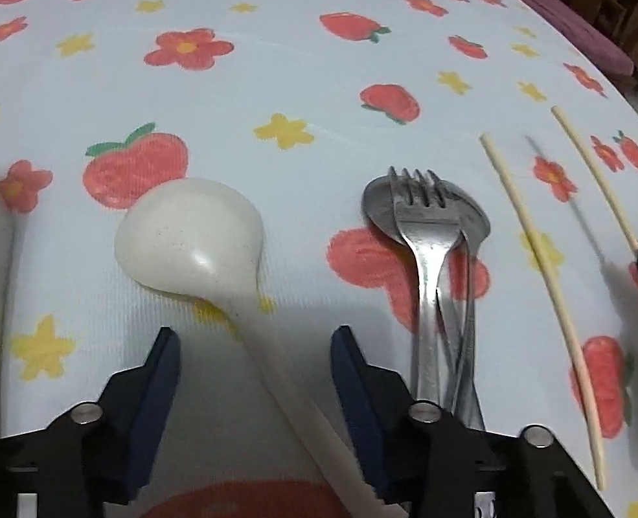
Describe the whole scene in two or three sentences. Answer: Several eating and serving utensils lie on a white tablecloth printed with red fruit, red flowers and yellow flowers. There is a large white spoon, a small pile of metal cutlery and a pair of thin light-coloured sticks. Two black gripper fingers reach in from the bottom of the picture.
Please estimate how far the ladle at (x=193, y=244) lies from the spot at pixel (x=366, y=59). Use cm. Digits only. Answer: 18.2
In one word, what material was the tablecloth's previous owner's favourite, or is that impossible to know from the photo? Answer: Unknown
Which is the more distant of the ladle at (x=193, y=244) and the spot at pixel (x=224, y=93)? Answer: spot at pixel (x=224, y=93)
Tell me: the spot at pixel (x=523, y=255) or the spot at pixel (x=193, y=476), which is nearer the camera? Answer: spot at pixel (x=193, y=476)
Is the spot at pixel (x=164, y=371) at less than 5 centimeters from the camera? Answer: no
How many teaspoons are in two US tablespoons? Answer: There are six teaspoons in two US tablespoons.
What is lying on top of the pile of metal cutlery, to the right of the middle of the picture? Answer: A metal fork
